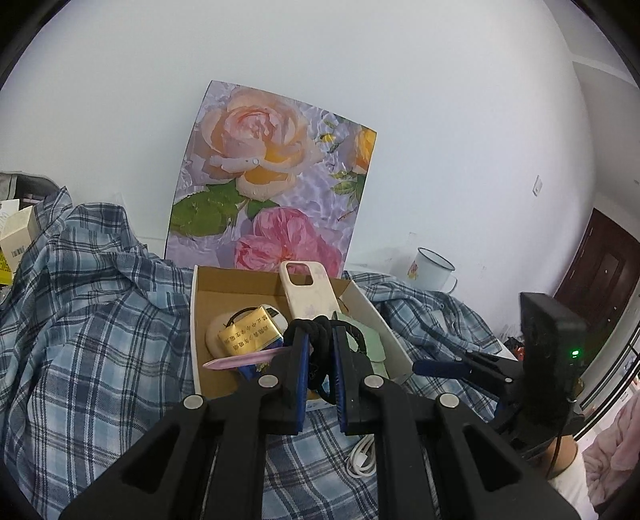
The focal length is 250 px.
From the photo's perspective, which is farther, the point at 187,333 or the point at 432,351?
the point at 432,351

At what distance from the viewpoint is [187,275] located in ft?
0.99

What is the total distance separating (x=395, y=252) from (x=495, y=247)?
0.56m

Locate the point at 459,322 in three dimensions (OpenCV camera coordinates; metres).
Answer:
(0.304, 0.114, 0.469)

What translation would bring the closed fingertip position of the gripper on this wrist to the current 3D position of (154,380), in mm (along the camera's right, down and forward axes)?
(-154, 68, 43)

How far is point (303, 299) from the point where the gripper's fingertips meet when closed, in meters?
0.18

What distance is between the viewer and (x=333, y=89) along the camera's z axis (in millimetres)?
358

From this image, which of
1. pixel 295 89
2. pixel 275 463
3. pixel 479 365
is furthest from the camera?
pixel 295 89

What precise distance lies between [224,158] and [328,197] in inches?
6.96

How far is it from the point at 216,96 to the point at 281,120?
4.41 inches

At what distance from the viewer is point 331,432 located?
7.96 inches

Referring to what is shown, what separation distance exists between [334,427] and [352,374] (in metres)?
0.17

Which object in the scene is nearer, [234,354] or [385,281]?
[234,354]

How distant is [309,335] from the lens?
4.61 inches

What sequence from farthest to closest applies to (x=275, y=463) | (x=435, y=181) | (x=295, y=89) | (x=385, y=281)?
1. (x=435, y=181)
2. (x=385, y=281)
3. (x=295, y=89)
4. (x=275, y=463)

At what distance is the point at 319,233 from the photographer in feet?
1.31

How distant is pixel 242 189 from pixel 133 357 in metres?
0.27

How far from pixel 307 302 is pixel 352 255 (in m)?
0.29

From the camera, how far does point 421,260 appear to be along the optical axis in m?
0.54

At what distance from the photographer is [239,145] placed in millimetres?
316

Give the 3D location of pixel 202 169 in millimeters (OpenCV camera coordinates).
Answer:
(-170, -147, 306)

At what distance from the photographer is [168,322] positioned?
0.24m

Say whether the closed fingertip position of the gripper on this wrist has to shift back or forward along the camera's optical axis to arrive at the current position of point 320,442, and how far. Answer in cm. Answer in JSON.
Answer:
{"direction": "forward", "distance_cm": 5.8}

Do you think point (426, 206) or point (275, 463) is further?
point (426, 206)

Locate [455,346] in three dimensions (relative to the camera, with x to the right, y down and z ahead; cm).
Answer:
(23.6, 13.3, 36.7)

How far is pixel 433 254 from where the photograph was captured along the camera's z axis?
59.2 cm

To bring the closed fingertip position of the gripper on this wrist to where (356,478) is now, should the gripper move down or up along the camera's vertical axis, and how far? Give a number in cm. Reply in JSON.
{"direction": "down", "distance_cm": 15.3}
